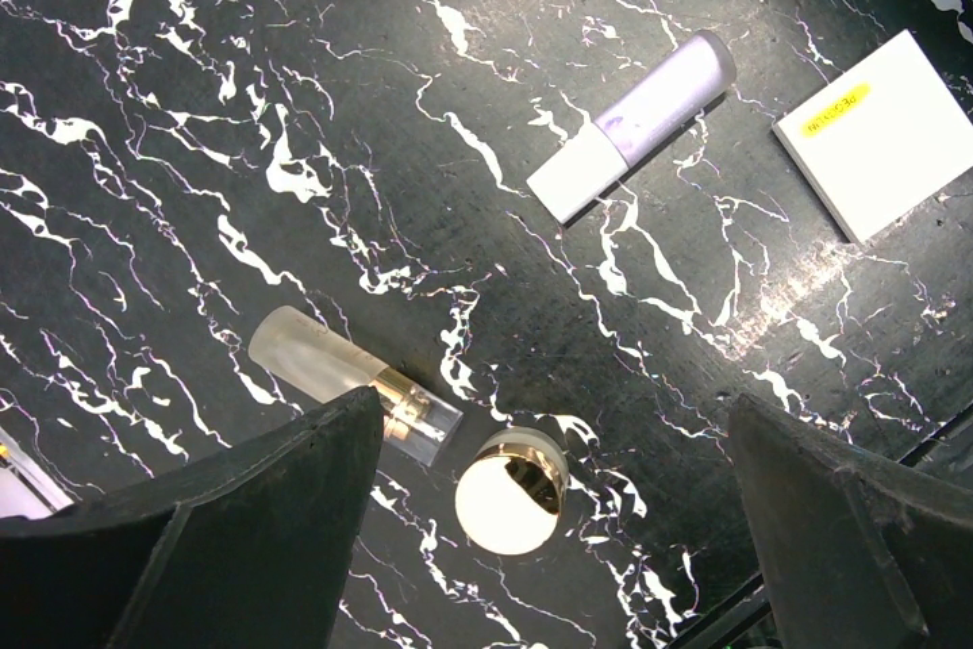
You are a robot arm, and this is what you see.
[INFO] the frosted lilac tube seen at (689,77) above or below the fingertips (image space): above
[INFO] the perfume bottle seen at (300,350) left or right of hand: left
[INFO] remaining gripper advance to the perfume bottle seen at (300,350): 11.1 centimetres
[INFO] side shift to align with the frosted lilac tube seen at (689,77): right by 6.4 centimetres
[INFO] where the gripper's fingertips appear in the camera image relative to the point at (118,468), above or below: above
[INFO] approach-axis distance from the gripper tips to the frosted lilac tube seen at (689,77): 19.4 centimetres
